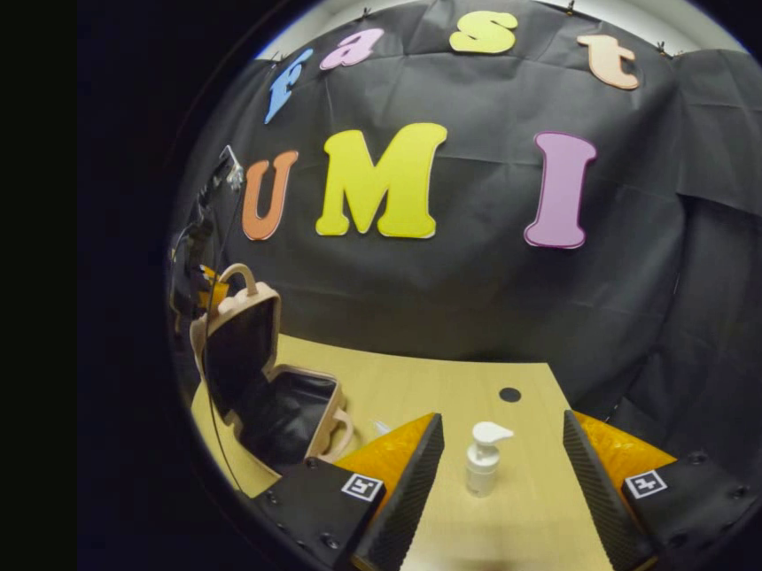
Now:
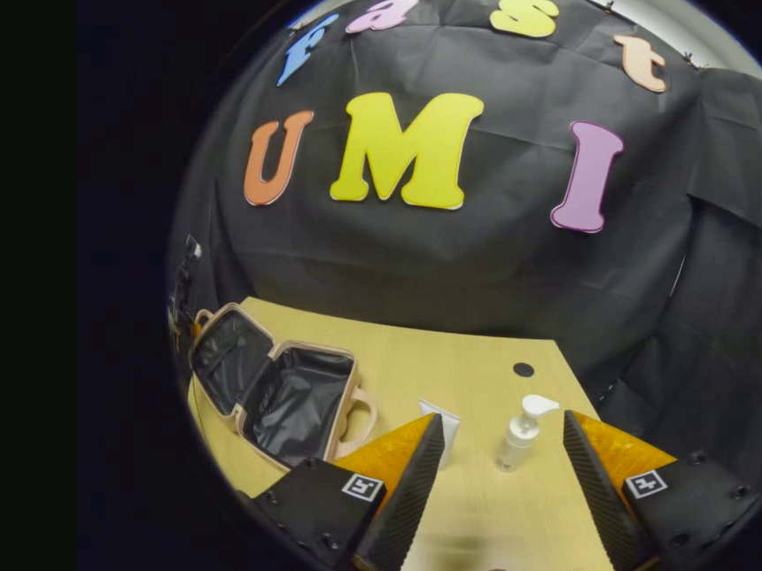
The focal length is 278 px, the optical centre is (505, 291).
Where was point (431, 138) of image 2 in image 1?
[400, 170]
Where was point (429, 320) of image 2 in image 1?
[418, 347]
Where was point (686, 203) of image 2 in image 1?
[676, 203]
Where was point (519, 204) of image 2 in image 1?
[491, 227]
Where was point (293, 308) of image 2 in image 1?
[288, 336]
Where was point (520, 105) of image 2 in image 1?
[484, 126]
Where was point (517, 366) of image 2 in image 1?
[503, 392]
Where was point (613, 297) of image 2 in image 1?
[606, 314]
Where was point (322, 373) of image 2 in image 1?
[312, 395]
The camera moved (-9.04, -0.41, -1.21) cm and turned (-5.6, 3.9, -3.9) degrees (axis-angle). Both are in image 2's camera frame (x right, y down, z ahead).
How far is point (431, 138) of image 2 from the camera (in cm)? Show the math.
Same point in image 1: (400, 170)
Lens distortion: too large to triangulate
Estimated depth ≈ 50.5 cm
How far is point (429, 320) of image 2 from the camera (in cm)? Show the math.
Same point in image 1: (418, 347)
Lens distortion: too large to triangulate
Estimated depth ≈ 72.1 cm
